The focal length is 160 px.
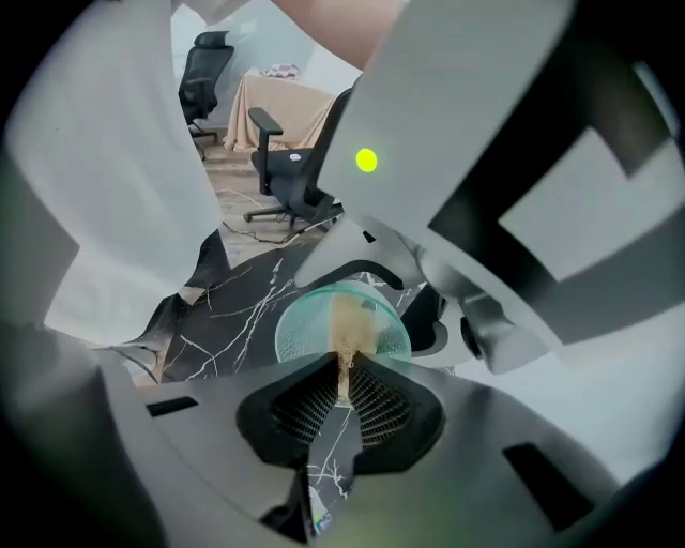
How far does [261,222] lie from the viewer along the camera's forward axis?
1.067 metres

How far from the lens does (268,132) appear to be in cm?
46.6

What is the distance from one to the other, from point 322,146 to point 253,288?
0.494m

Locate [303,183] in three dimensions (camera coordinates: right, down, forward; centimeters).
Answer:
(-18.0, -39.4, 64.2)

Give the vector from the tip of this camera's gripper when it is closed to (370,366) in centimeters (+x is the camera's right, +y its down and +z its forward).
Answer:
(1.9, -1.1, -3.9)

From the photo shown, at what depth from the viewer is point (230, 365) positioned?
0.751ft

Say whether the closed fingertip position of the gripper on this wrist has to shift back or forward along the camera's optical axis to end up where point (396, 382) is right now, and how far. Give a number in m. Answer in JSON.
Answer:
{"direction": "back", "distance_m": 0.056}

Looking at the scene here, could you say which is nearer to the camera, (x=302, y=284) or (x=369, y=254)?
(x=369, y=254)

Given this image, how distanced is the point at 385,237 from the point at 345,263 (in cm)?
3.4

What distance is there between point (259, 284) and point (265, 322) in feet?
0.260

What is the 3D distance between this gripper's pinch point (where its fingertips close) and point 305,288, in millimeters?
50

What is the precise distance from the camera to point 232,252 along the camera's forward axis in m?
0.898

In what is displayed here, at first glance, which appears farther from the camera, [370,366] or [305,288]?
[305,288]

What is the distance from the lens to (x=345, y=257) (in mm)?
103

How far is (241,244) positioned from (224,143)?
4.168 ft

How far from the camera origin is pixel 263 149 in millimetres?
554

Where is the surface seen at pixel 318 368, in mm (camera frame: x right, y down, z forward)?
(-12, 43, 66)

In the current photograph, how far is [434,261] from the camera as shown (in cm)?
6.3

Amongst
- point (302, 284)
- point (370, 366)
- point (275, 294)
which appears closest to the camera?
point (370, 366)

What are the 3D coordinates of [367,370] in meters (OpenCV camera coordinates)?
(0.010, 0.043, 0.065)

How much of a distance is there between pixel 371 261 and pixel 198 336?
0.325m

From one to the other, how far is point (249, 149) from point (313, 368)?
6.462 feet

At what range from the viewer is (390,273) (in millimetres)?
97

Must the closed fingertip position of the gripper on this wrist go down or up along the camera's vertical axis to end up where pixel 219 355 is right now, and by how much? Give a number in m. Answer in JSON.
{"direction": "down", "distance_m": 0.093}

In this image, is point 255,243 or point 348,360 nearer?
point 348,360

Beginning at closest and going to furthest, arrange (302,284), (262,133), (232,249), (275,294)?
(302,284), (275,294), (262,133), (232,249)

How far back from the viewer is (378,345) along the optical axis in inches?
3.71
